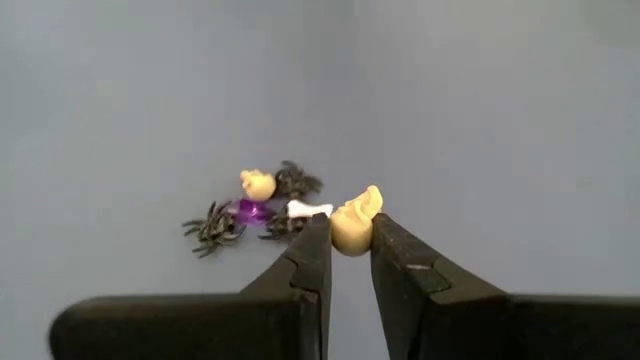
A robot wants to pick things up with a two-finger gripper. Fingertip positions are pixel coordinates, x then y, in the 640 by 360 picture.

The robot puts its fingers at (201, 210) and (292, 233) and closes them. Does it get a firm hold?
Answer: No

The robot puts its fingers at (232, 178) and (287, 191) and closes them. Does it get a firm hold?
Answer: Yes

